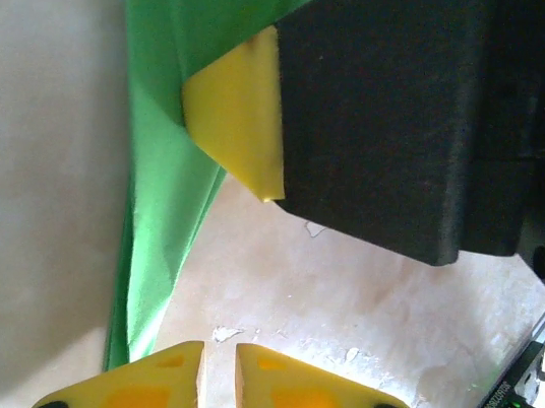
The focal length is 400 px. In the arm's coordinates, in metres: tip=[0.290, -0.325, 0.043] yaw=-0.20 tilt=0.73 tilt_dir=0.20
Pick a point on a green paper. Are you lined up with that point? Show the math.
Green paper: pixel (189, 15)
Spot straight below the gripper: (159, 320)
Offset right in the image ≈ 0.010 m
Offset up in the image ≈ 0.083 m
Image right, in the arm's axes = (cos(yaw), sin(yaw)) = (cos(-0.20), sin(-0.20)) = (0.980, -0.199)
Image up, in the arm's axes = (-sin(yaw), cos(yaw)) = (0.199, 0.980)
Move = offset right · image right + offset up · image up = 0.010 · (0.980, -0.199) + 0.083 · (0.199, 0.980) = (0.026, 0.079) m
New position = tip + move = (0.290, -0.325) + (0.026, 0.079) = (0.316, -0.246) m
Length of the move = √(0.026² + 0.079²) = 0.083 m
Lined up (within 0.02 m)? 0.083 ≥ 0.02, so no
